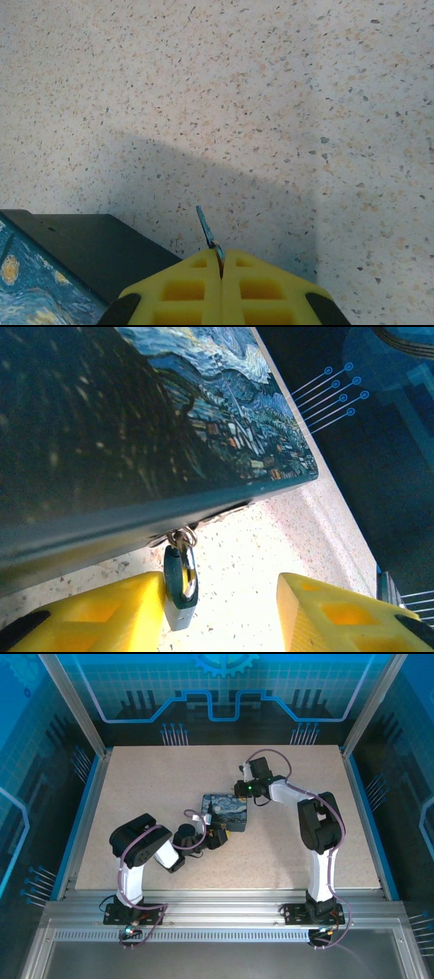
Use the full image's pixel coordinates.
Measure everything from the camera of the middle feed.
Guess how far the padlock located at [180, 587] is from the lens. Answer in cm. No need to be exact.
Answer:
About 8 centimetres
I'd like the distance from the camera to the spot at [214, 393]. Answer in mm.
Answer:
About 75 millimetres
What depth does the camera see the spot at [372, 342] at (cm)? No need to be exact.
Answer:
About 56 centimetres
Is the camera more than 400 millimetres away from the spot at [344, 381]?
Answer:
Yep
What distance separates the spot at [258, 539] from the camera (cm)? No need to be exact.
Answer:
About 21 centimetres
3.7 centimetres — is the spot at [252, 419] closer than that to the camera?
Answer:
Nope
